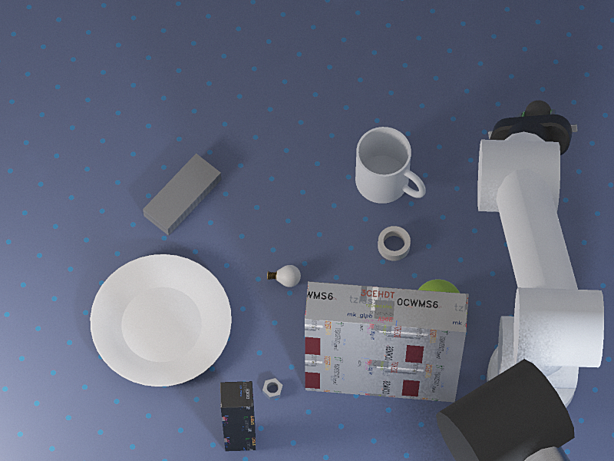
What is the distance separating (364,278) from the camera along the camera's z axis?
11.885 feet

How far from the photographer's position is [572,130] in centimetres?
352.0

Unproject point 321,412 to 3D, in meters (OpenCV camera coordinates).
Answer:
(0.021, 0.260, 3.542)

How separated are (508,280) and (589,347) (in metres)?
0.53

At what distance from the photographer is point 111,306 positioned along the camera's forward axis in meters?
3.59

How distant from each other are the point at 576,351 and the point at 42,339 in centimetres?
86.7

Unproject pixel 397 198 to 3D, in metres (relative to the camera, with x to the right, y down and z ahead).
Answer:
(0.133, -0.047, 3.669)

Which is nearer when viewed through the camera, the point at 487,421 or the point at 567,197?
the point at 487,421

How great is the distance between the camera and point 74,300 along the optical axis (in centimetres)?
361.0

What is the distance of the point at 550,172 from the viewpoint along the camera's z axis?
3.34 meters

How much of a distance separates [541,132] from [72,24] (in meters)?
0.78

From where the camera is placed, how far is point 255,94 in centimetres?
373.9

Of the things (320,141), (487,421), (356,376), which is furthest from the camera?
(320,141)

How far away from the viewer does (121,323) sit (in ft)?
11.78

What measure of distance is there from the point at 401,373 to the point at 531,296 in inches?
15.34

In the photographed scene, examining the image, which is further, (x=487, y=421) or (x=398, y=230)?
(x=398, y=230)

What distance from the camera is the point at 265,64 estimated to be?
3758 mm

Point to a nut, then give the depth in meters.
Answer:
(270,383), 3.551 meters
